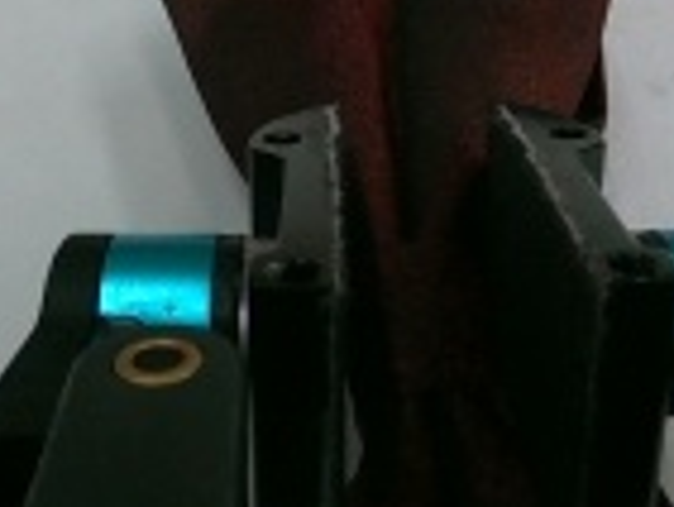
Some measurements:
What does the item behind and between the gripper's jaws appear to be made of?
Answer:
Fabric or cloth
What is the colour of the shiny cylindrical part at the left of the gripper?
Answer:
The shiny cylindrical part is bright turquoise blue.
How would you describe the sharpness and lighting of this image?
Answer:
Blurry and dimly lit
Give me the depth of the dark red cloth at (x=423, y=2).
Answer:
0.129 m
